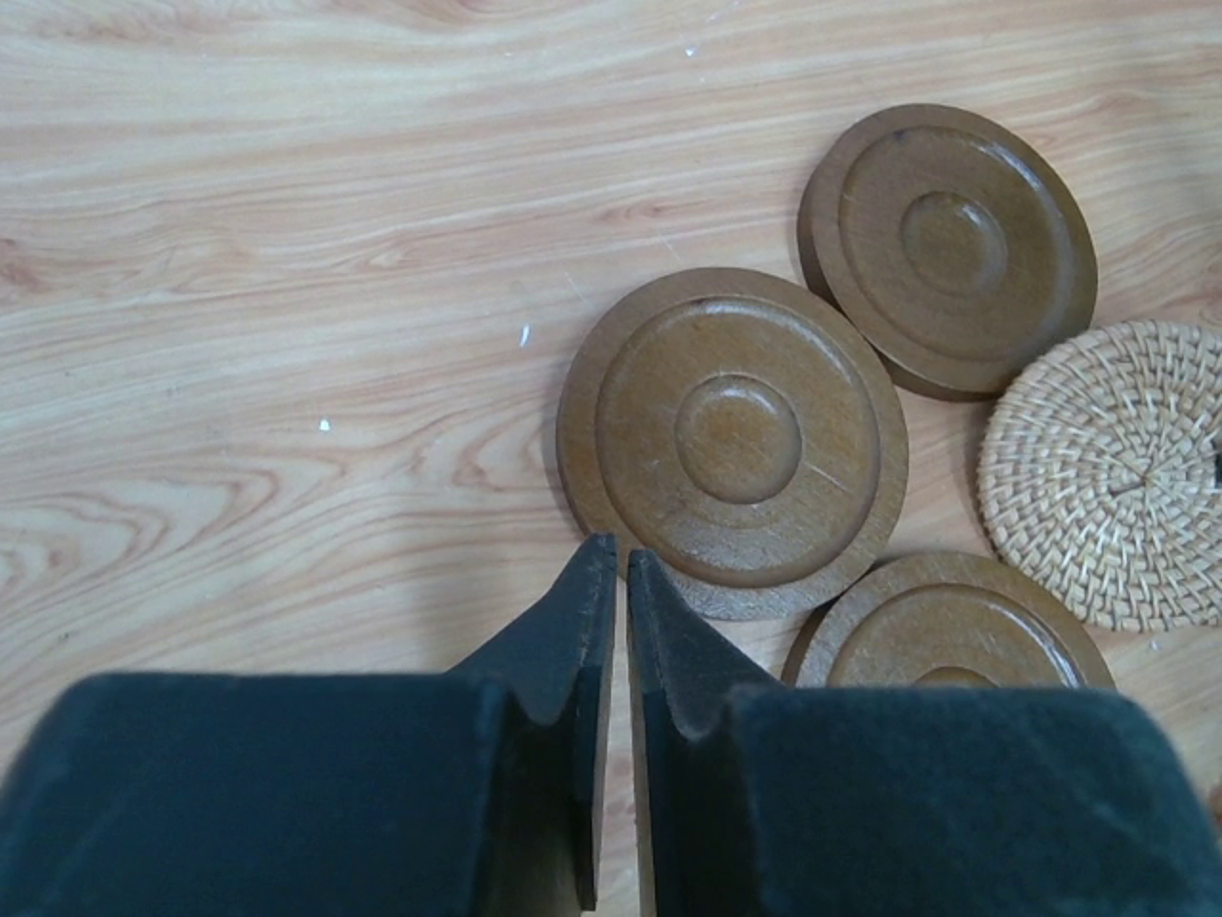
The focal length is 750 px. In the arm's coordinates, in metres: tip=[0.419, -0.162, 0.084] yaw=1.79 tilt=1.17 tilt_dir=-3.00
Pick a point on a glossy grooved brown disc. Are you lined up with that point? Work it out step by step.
Glossy grooved brown disc: at (732, 438)
Going straight down, the gripper lands at: (579, 595)
Error right in the picture ≈ 0.045 m
Error up in the picture ≈ 0.048 m
Picture right, in the arm's axes = (cos(yaw), sin(yaw)) = (cos(1.79), sin(1.79)) = (-0.217, 0.976)
Picture up, in the arm's axes = (-sin(yaw), cos(yaw)) = (-0.976, -0.217)
Move = error right * picture right + error up * picture up = 0.045 * (-0.217, 0.976) + 0.048 * (-0.976, -0.217) = (-0.057, 0.034) m
Goal = tip + move = (0.419, -0.162) + (-0.057, 0.034) = (0.362, -0.128) m
Distance to move = sqrt((-0.057)^2 + 0.034^2) = 0.066 m
Lined up (within 0.02 m)? 0.066 >= 0.02, so no
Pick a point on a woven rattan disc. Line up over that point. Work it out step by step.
Woven rattan disc: at (1100, 463)
Going straight down, the gripper lands at: (579, 595)
Error right in the picture ≈ 0.173 m
Error up in the picture ≈ 0.050 m
Picture right, in the arm's axes = (cos(yaw), sin(yaw)) = (cos(1.79), sin(1.79)) = (-0.217, 0.976)
Picture up, in the arm's axes = (-sin(yaw), cos(yaw)) = (-0.976, -0.217)
Move = error right * picture right + error up * picture up = 0.173 * (-0.217, 0.976) + 0.050 * (-0.976, -0.217) = (-0.086, 0.158) m
Goal = tip + move = (0.419, -0.162) + (-0.086, 0.158) = (0.333, -0.004) m
Distance to move = sqrt((-0.086)^2 + 0.158^2) = 0.180 m
Lined up before the move (within 0.02 m)? 0.180 >= 0.02, so no
